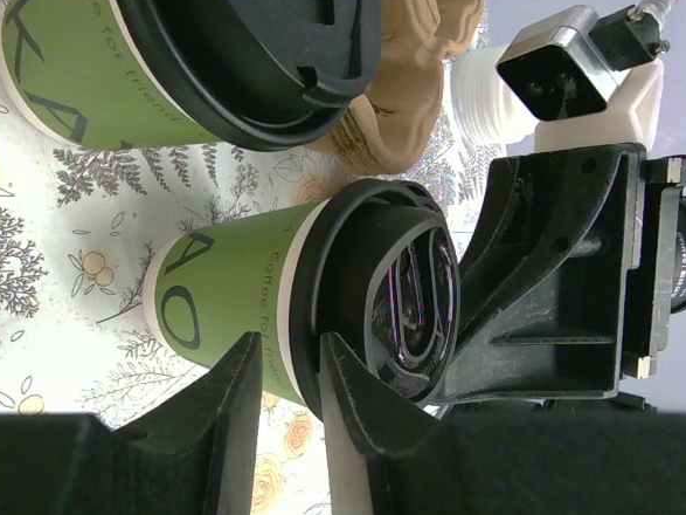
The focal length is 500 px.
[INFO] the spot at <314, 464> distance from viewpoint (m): 0.325
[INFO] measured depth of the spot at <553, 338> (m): 0.210
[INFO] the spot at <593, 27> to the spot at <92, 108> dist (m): 0.199
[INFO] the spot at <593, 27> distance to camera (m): 0.218
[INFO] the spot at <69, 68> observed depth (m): 0.139
